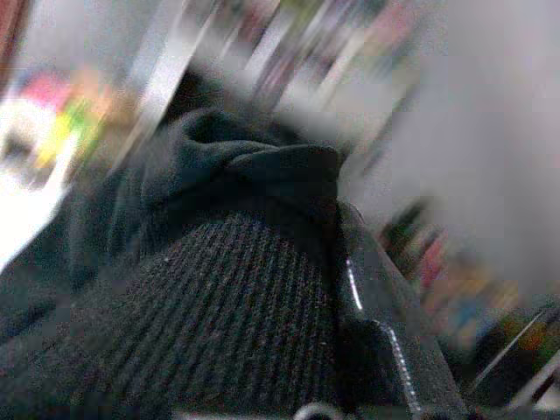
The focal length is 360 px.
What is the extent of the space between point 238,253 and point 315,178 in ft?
0.085

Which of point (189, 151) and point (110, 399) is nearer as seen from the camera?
point (110, 399)

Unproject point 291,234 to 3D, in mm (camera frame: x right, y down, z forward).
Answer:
(2, 6, 69)

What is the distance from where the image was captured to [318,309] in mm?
62

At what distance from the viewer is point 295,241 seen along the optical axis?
0.068m

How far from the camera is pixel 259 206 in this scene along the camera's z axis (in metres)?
0.072

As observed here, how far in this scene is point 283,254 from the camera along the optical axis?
0.213 ft

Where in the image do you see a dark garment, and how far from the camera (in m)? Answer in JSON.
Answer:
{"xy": [227, 297], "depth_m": 0.058}

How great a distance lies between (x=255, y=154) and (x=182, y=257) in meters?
0.027

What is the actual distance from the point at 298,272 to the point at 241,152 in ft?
0.100

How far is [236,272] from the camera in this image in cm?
6.0

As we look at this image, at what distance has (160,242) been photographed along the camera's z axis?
0.261ft

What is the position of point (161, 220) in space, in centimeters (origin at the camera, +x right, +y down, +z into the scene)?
(-2.6, 0.3, 7.9)

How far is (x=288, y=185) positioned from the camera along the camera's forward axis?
0.075 meters

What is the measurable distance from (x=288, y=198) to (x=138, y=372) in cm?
4.2

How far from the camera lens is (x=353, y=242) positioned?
71 mm

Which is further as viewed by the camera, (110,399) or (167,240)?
(167,240)
